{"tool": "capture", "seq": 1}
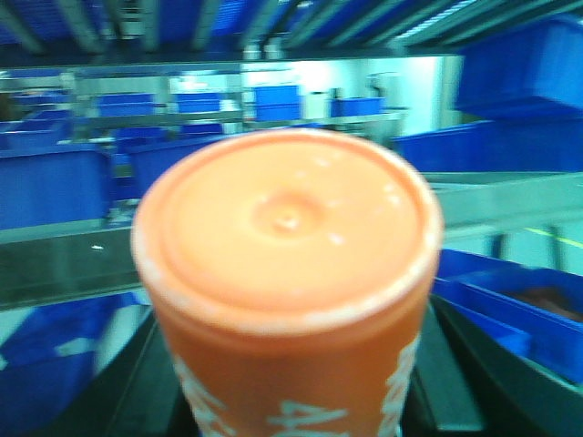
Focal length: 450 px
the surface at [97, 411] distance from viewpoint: 74 mm.
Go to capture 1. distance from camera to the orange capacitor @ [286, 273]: 69 mm.
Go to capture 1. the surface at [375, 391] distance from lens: 74 mm.
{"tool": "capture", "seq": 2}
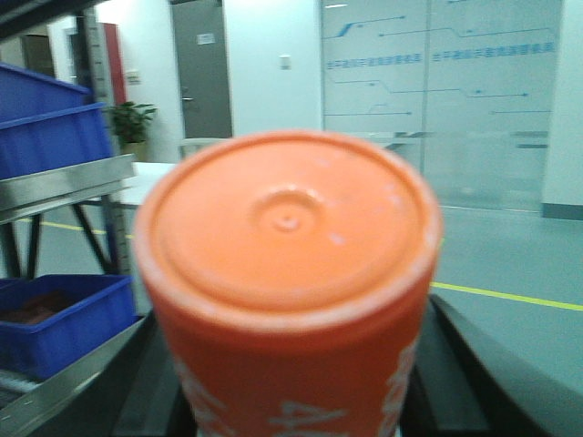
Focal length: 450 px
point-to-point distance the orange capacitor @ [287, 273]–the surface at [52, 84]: 1416 mm.
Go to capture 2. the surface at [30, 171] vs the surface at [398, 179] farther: The surface at [30, 171].
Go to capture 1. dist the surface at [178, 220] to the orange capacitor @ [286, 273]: 22 mm.
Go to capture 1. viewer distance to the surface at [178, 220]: 78 mm.
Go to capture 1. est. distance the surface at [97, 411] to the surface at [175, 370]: 17 mm.
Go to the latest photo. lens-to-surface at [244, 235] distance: 73 mm.
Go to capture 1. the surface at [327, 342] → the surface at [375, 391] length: 17 mm.
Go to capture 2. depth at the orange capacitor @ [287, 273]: 67 mm.
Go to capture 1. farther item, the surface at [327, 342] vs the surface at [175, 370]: The surface at [175, 370].
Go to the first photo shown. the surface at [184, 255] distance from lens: 72 mm.
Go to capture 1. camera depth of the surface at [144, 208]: 81 mm.
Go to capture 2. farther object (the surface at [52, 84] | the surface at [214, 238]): The surface at [52, 84].
